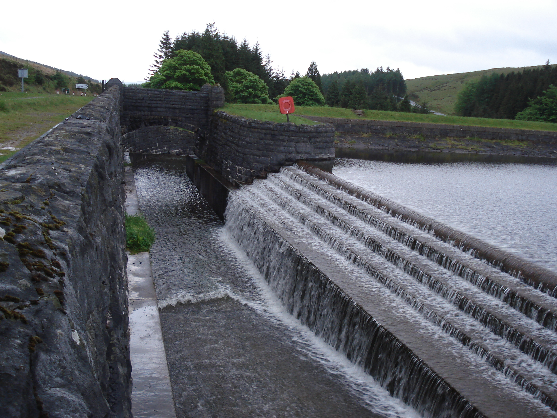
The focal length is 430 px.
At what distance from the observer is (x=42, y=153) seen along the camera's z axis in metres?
2.64

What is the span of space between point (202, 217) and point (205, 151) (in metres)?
7.23

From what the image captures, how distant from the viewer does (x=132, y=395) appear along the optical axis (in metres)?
3.37

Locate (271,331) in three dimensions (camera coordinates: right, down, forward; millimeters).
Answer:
(-111, 2042, 7254)

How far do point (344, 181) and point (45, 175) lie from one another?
31.6 ft

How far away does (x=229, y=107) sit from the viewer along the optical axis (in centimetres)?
2098

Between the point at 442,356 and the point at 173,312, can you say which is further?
the point at 173,312

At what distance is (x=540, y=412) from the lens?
3936 millimetres

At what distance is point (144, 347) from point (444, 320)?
11.5 ft

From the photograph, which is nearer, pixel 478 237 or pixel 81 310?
pixel 81 310

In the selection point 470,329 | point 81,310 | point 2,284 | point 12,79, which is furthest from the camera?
point 12,79

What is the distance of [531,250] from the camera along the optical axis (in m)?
7.52

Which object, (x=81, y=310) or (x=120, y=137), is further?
(x=120, y=137)

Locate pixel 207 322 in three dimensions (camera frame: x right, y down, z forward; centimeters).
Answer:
(-122, 194, 746)

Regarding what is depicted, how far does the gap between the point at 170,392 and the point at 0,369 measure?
2940 millimetres

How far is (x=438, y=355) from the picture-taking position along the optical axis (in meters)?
4.74

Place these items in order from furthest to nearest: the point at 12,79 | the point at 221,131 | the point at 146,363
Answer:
the point at 12,79
the point at 221,131
the point at 146,363

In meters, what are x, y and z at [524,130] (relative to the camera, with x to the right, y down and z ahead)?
(15.27, -4.87, 26.98)

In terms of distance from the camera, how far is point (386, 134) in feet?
86.9

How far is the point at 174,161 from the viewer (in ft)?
80.4

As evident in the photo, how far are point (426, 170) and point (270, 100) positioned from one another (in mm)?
26429

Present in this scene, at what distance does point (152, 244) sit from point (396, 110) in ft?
163

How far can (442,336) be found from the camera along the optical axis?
16.9ft
